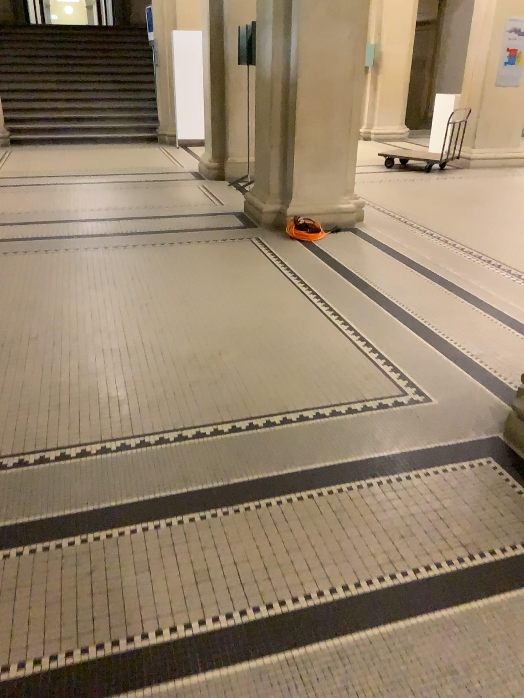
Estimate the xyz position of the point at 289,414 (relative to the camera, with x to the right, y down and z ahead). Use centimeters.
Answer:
(13, 34, 268)

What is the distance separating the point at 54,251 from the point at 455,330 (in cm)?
332

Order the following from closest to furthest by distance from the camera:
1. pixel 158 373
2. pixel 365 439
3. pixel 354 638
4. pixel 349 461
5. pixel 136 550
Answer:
pixel 354 638
pixel 136 550
pixel 349 461
pixel 365 439
pixel 158 373

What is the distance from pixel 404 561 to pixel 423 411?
97 cm

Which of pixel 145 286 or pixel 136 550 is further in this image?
pixel 145 286

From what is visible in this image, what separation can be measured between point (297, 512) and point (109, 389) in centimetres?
123

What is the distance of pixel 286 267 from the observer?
4641mm

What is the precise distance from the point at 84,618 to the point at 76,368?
1.60m

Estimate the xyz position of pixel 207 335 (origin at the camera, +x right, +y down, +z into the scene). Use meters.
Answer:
(-0.32, -0.04, 3.45)

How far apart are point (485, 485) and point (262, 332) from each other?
1652mm

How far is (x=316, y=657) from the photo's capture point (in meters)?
1.57

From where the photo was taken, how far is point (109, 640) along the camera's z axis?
1.61 m

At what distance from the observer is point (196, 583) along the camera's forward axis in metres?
1.79

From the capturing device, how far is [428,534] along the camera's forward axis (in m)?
1.98

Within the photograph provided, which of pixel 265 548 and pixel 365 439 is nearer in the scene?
pixel 265 548

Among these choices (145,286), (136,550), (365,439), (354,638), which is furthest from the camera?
(145,286)

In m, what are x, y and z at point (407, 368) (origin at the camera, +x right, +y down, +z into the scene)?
(0.78, 0.14, 3.10)

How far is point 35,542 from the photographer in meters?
1.91

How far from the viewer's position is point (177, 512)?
2068 millimetres

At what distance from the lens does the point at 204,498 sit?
213cm

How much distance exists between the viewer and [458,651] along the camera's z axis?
159 cm

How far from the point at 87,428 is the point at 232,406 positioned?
2.16ft

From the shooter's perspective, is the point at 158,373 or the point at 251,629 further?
the point at 158,373
